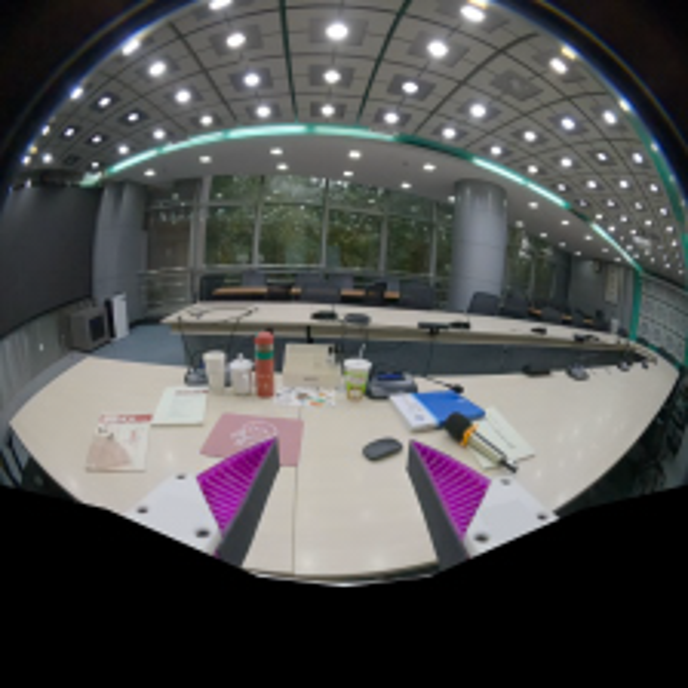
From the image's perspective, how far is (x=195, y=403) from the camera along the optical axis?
776 mm

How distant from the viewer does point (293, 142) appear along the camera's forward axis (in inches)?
118.58

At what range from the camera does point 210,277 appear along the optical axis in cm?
464.9

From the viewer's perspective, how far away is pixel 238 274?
5105 millimetres

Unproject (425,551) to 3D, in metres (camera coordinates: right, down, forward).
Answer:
(0.148, 0.380, 0.360)

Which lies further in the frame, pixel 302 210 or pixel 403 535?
pixel 302 210

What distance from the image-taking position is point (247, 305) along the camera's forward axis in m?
2.632

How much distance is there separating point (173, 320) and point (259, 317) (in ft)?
2.540

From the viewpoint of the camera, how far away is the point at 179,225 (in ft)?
14.369

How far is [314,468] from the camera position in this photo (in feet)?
1.934

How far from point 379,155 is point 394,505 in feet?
14.148

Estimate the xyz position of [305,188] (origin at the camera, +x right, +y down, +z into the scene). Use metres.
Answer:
(-0.798, -3.169, 4.842)

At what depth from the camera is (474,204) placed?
3.657 m

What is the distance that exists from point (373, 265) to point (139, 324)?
5.234 m

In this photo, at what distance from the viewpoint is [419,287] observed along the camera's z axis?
361.4 centimetres

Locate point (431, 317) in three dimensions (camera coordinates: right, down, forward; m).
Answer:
(0.851, -0.247, 2.530)

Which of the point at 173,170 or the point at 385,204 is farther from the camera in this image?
the point at 385,204

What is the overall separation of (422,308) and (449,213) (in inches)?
137.69

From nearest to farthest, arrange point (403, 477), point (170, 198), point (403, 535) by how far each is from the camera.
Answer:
point (403, 535), point (403, 477), point (170, 198)

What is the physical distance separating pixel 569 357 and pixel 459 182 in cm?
367.3

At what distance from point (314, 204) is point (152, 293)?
13.126 feet

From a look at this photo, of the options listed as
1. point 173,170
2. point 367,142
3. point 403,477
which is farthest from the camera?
point 173,170

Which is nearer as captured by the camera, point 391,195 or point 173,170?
point 173,170
